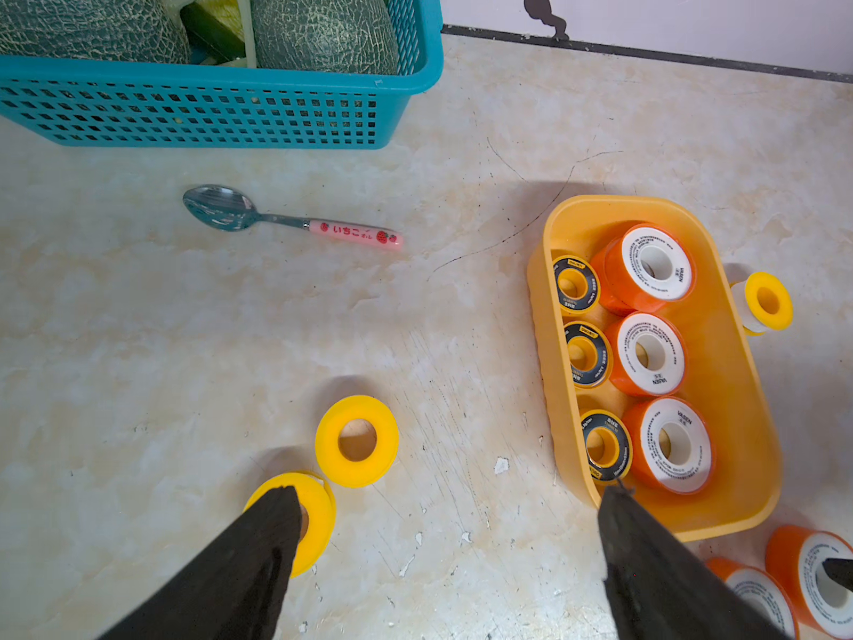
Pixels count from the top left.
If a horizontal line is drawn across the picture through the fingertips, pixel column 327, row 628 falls below it.
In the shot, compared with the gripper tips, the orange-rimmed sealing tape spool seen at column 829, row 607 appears lower.
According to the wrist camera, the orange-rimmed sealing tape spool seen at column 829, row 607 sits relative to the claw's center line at 22.8 centimetres down.
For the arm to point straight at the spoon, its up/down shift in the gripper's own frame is 2.8 centimetres up.
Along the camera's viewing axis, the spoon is 28.5 centimetres out.
